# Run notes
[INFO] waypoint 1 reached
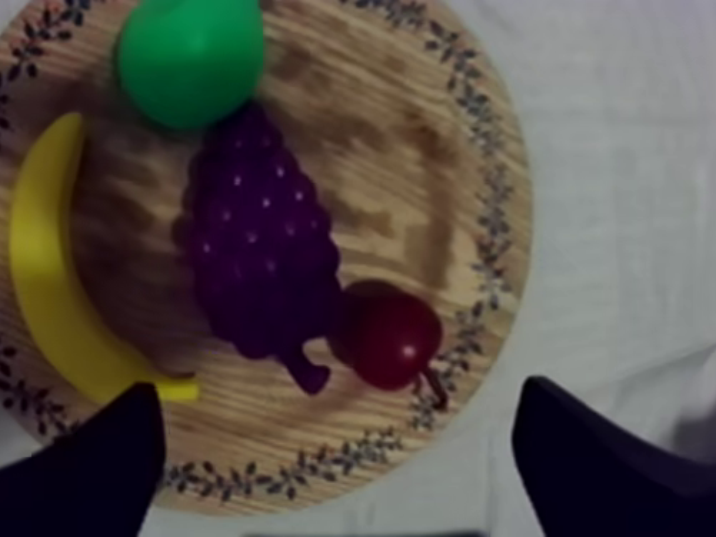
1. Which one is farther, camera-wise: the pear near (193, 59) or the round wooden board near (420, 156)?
round wooden board
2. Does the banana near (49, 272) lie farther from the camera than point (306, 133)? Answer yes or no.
No.
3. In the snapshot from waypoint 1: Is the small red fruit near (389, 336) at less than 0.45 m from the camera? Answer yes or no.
Yes.
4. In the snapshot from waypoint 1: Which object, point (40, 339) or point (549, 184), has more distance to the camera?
point (549, 184)
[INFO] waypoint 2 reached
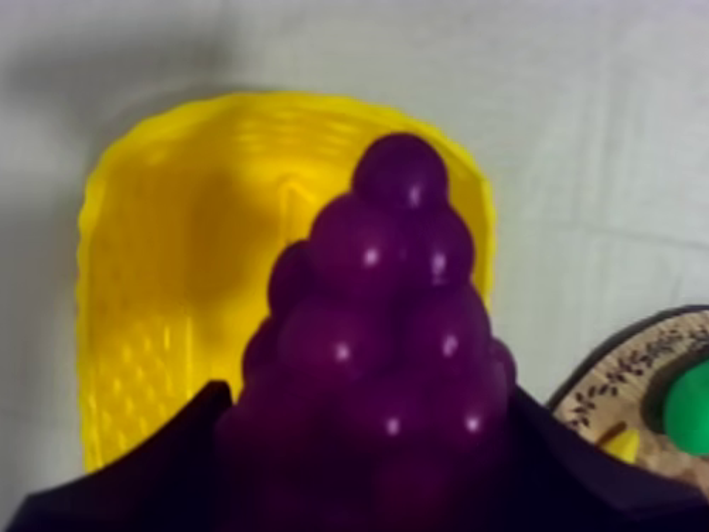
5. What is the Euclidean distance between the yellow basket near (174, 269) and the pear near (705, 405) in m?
0.376
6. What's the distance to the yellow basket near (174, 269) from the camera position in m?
0.336
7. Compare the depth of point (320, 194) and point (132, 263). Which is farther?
point (320, 194)
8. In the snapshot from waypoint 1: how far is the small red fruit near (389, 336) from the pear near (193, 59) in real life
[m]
0.152
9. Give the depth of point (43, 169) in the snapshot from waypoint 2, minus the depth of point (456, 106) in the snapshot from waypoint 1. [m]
0.049
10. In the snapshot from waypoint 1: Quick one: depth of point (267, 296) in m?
0.235
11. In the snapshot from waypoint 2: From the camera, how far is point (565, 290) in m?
0.365
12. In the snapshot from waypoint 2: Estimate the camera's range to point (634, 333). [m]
0.369
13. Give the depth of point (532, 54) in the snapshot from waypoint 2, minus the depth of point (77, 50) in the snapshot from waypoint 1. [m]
0.119
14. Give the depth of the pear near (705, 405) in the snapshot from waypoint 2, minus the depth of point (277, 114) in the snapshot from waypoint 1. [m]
0.047
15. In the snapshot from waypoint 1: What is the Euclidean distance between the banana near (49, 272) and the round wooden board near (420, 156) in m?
0.197
